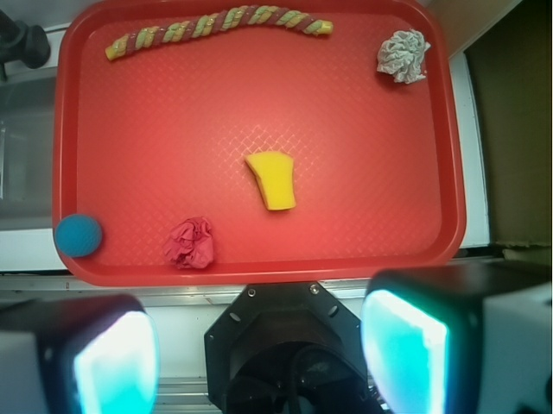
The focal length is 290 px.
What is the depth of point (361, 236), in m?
0.290
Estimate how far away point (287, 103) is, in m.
0.296
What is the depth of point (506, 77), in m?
0.261
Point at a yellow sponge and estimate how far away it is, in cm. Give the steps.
Location: (271, 167)
Edge pixels: (269, 152), (272, 210)
Apparent span = √((272 - 269)² + (210 - 152)²) = 58 px
Actual span ≈ 5.6 cm
Distance = focal length · actual span / apparent span = 290 · 5.6 / 58 = 28.0 cm
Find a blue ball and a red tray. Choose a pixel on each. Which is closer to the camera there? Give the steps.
Blue ball: pixel (78, 236), depth ≈ 25.7 cm
Red tray: pixel (158, 125), depth ≈ 29.2 cm
Compare the depths: 25.7 < 29.2
Closer: blue ball
